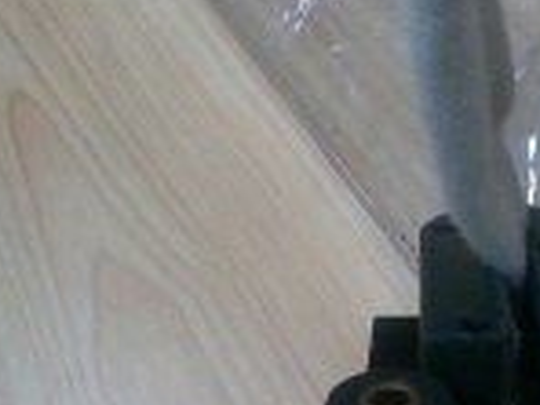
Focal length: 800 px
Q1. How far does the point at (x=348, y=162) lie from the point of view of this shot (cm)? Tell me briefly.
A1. 18.5 cm, roughly.

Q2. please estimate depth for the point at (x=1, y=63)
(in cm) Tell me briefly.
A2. Roughly 23.2 cm from the viewpoint.

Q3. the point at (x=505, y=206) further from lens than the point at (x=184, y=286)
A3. No

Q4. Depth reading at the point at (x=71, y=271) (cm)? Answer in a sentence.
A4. I'd say 19.3 cm.

